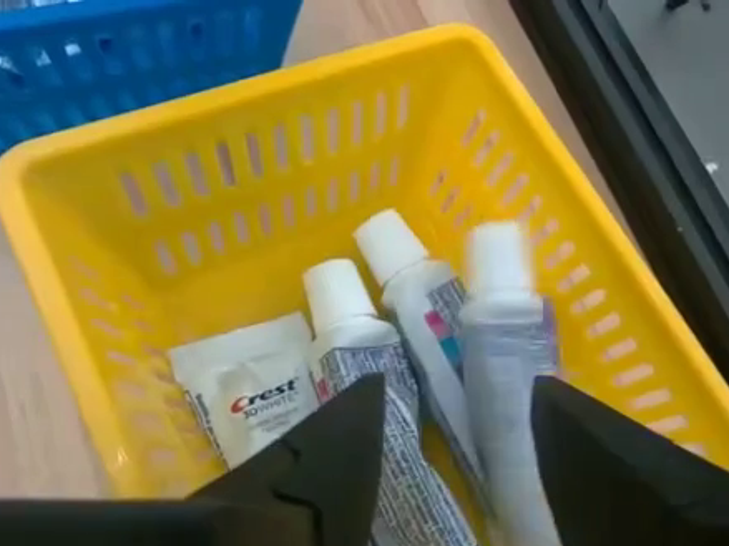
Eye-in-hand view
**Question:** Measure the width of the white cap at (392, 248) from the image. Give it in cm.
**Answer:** 1.5 centimetres

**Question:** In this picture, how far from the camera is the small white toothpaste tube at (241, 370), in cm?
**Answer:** 13.7 centimetres

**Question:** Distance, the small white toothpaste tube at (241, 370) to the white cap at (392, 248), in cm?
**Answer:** 5.1 centimetres

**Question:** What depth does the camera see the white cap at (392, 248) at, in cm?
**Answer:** 15.0 centimetres

